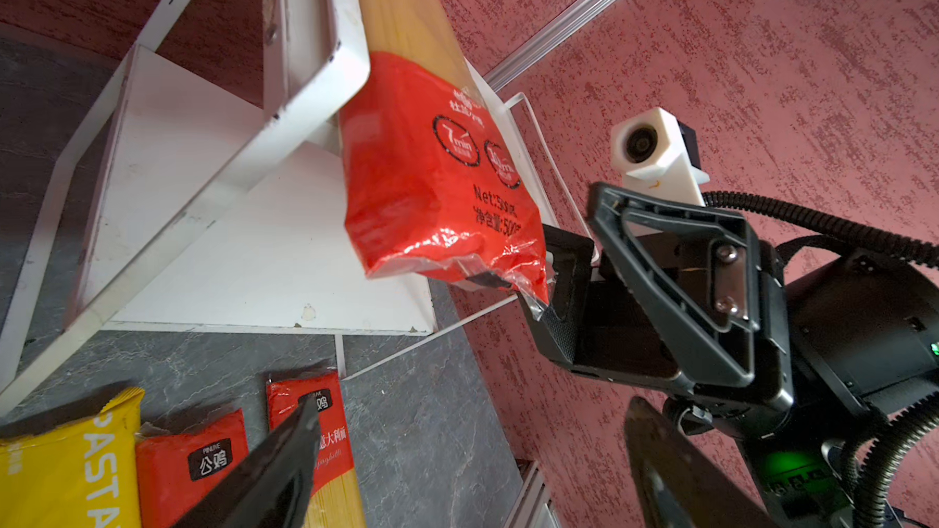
Q: Which of the red pasta package at 182,464 and the slanted package at 335,514 sits nearer to my fingertips?
A: red pasta package
Q: Compute the distance along the gripper's forward axis from the finger tips to the ribbed black hose at 842,230. I need it in meters.
A: 0.063
Q: in my own camera frame should I move up or down so I'm pointing straight at the ribbed black hose at 842,230
A: up
Q: How far across, left or right, is the ribbed black hose at 842,230 from the jaws in meters?
A: right 0.151
